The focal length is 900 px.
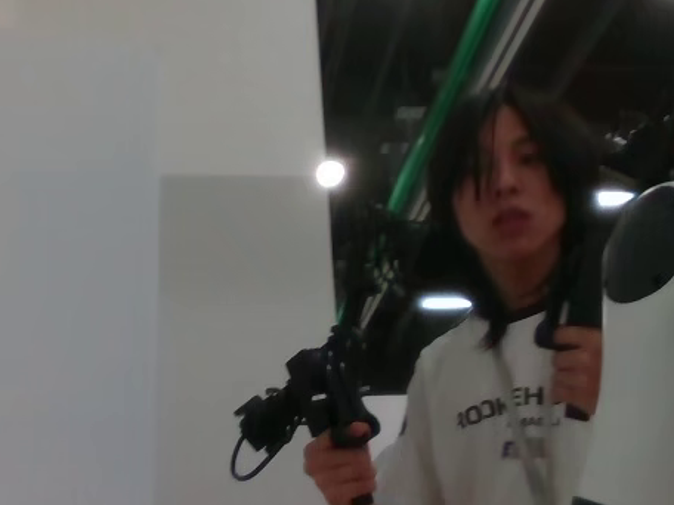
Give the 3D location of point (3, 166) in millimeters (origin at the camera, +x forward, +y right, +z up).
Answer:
(949, -354, 92)

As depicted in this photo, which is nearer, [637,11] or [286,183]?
[286,183]

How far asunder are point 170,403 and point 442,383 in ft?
2.457

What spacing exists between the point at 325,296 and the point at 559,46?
2.958 metres

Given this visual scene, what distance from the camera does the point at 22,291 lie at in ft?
2.929

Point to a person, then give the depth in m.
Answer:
(510, 362), 1.173 m

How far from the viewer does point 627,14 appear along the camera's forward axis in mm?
4321

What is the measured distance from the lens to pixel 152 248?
3.128ft

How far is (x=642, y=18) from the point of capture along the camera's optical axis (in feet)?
14.233

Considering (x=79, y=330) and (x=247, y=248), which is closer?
(x=79, y=330)

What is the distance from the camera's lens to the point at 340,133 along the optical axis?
5.255 metres

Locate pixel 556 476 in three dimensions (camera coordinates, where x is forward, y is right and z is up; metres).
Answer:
(1.093, 0.262, -0.269)

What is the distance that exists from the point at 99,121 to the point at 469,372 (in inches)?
22.87

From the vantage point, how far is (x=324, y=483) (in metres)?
1.069

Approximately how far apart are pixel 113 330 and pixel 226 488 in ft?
3.029

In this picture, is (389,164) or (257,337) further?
(389,164)

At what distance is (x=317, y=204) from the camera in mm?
2088

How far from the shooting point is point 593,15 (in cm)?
425.4
